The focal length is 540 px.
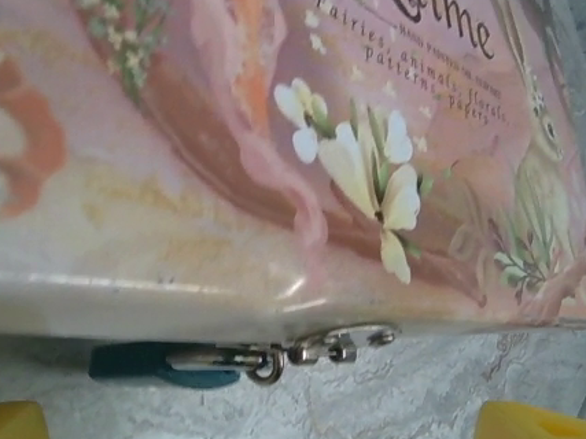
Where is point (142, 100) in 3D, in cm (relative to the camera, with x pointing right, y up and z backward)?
(-1.7, 1.3, -6.0)

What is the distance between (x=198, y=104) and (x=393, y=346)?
0.19 meters

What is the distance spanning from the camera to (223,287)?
0.06 meters

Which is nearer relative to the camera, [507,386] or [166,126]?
[166,126]

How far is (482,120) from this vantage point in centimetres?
12.9

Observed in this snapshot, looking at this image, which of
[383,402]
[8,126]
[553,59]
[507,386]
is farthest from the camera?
[507,386]

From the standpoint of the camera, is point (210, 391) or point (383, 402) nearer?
point (210, 391)

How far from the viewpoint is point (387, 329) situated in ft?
0.31

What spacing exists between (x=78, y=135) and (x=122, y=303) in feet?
0.06

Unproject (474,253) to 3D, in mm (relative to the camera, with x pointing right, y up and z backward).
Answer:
(36, -7, -112)

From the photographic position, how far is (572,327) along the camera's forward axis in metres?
0.15

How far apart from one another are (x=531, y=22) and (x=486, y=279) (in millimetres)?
103

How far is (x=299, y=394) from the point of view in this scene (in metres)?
0.19

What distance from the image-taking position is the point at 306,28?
0.09 meters

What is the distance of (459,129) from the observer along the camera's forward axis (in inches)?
4.67

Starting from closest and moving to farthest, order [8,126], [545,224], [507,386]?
[8,126] < [545,224] < [507,386]

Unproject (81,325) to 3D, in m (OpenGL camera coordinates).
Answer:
(-0.024, -0.012, -0.060)

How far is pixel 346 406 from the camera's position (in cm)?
20.2

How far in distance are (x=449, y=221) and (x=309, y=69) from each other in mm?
43

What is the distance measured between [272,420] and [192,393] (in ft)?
0.11

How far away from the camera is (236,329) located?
0.247ft

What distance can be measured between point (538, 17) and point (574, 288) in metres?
0.09

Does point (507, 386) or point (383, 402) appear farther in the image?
point (507, 386)
